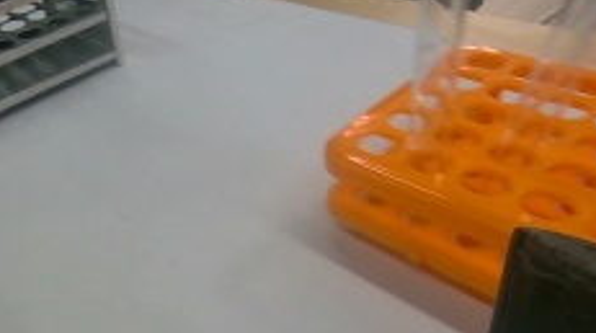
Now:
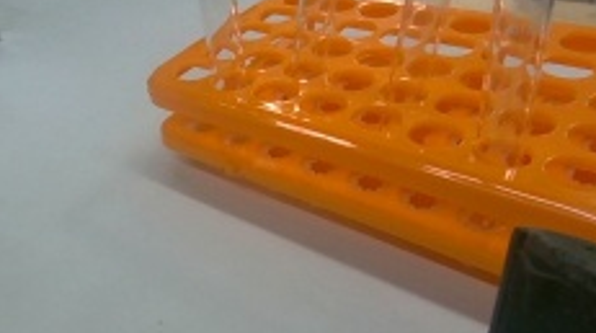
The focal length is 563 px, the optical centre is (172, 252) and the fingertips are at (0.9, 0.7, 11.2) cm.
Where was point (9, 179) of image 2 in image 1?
[150, 230]
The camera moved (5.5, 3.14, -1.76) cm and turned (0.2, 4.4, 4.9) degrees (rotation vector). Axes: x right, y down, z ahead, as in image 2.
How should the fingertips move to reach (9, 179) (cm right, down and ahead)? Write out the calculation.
In image 1: (150, 230)
Lens distortion: small
Without the rotation = (150, 230) rotated by (-0.2, -4.4, -4.9) degrees = (105, 236)
Parallax in x = 105 - 9 = 96 px
Pixels from centre = 105 - 172 = -67 px
Depth = (focal length * move right - pixels from centre * move ahead) / parallax = (563 * 5.5 - (-67) * (-1.76)) / 96 = (3096.5 - 117.92) / 96 = 2978.58 / 96 = 31.0 cm
Right of the camera = (x - centre x) * depth / focal length = (9 - 172) * 31.0 / 563 = -9.0 cm
Down from the camera = (y - centre y) * depth / focal length = (179 - 252) * 31.0 / 563 = -4.0 cm
Offset = (right, down, depth) - fingertips = (-9.0, -4.0, 31.0) - (0.9, 0.7, 11.2) = (-9.9, -4.7, 19.8) cm
Would the fingertips close on that exact spot? no
